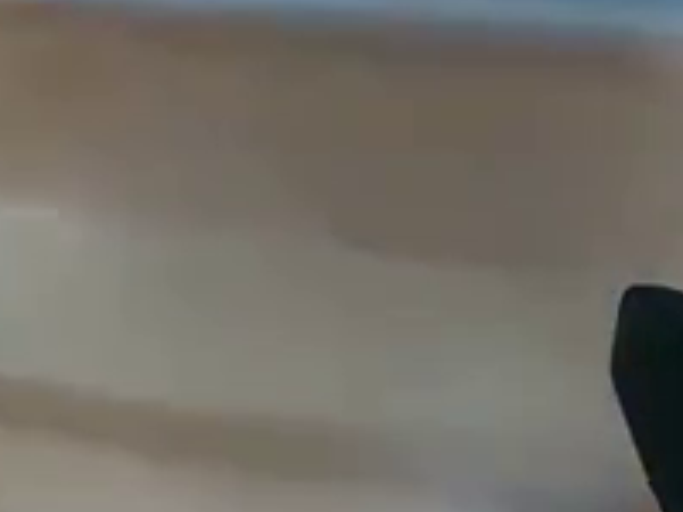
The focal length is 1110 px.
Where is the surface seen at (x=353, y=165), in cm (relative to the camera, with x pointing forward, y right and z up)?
(26.5, 0.2, 2.1)

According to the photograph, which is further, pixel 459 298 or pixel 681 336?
pixel 459 298

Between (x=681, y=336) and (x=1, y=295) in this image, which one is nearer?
(x=681, y=336)

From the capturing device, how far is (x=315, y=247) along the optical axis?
0.27 m

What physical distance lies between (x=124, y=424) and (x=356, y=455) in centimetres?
5.7

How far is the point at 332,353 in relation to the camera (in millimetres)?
266

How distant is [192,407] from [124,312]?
2.9 centimetres

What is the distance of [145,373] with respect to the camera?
0.898 feet

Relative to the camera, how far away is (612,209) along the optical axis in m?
0.26

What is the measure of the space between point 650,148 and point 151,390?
128mm

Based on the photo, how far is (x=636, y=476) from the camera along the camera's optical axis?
25.5cm

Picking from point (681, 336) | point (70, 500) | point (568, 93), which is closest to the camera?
point (681, 336)

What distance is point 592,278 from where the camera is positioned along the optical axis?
0.26 meters

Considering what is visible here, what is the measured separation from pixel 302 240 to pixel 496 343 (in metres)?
0.05

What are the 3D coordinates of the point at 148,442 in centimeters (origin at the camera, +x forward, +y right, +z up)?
(27.4, -4.8, -4.6)

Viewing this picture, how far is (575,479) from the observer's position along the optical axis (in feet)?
0.84

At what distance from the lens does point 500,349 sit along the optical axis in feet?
0.85

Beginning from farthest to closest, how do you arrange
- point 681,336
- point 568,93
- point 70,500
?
point 70,500
point 568,93
point 681,336

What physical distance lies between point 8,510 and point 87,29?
0.409ft

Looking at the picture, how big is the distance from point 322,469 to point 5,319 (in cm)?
8.9

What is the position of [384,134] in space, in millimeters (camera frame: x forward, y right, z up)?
(263, 9, 29)

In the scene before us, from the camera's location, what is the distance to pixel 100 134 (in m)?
0.28

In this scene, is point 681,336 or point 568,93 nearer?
point 681,336
